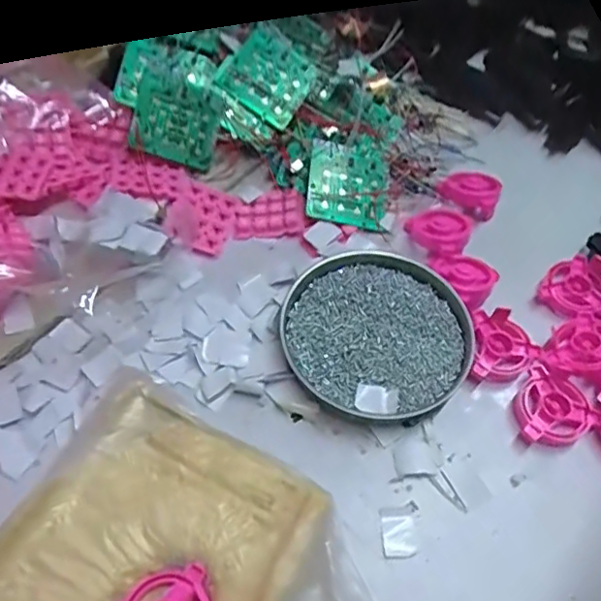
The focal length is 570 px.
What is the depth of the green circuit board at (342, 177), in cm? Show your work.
Edges: (362, 136), (362, 230)
Real span ≈ 8.1 cm
Apparent span = 230 - 136 = 94 px
Distance = focal length · real span / apparent span = 570 · 8.1 / 94 = 49.1 cm
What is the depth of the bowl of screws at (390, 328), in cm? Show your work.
Edges: (278, 337), (475, 337)
Real span ≈ 14.6 cm
Apparent span = 475 - 278 = 197 px
Distance = focal length · real span / apparent span = 570 · 14.6 / 197 = 42.2 cm
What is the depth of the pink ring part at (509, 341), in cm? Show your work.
Edges: (501, 307), (501, 383)
Real span ≈ 5.5 cm
Apparent span = 383 - 307 = 76 px
Distance = focal length · real span / apparent span = 570 · 5.5 / 76 = 41.2 cm
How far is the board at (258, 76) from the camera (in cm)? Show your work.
Edges: (227, 57), (298, 109)
Real span ≈ 7.9 cm
Apparent span = √((298 - 227)² + (109 - 57)²) = 88 px
Distance = focal length · real span / apparent span = 570 · 7.9 / 88 = 51.2 cm
